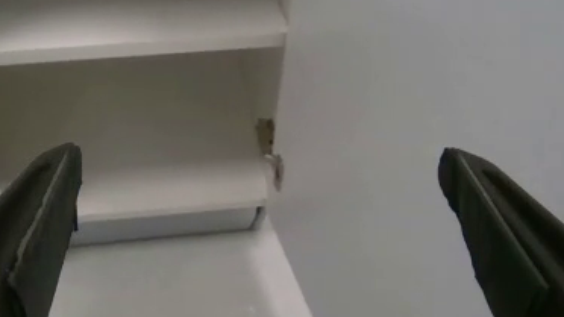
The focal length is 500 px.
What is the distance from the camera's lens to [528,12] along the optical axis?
0.240 m

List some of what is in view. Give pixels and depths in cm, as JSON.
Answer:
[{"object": "open cupboard", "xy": [108, 46], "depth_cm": 51.4}]

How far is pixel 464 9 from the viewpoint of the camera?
0.278 metres

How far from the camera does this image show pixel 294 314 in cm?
71.5

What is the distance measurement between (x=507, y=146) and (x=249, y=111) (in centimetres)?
58.6

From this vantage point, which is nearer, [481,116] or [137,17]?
[481,116]

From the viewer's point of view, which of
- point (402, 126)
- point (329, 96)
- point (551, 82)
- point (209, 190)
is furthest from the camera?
point (209, 190)

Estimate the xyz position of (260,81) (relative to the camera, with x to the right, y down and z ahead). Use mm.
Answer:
(-34, -113, 730)

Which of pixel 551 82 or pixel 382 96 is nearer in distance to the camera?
pixel 551 82

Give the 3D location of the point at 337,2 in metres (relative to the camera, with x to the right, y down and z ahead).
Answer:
(0.044, -0.128, 0.417)

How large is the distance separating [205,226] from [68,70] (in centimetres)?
36.6

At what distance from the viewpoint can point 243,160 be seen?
76.4 centimetres

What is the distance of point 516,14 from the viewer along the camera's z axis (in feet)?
0.811

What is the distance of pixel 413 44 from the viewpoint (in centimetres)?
32.8

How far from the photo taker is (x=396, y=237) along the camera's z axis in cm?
40.3

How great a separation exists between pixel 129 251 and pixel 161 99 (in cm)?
25.7

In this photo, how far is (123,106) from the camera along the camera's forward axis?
80.7cm

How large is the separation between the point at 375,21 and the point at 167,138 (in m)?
0.484
